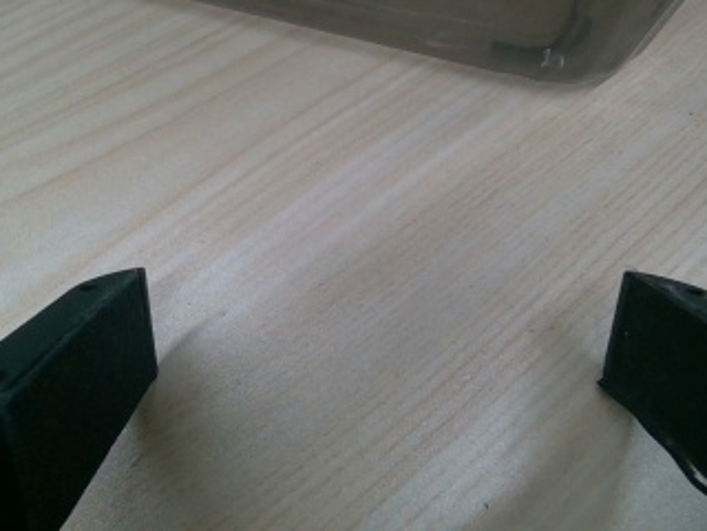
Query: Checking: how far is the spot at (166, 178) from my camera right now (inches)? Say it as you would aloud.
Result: five inches
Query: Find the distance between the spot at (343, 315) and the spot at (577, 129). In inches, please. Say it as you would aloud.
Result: three inches
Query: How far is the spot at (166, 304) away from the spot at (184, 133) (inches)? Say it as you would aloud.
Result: two inches
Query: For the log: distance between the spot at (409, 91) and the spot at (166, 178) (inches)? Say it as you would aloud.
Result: three inches
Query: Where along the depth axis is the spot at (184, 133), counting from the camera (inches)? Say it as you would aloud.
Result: five inches
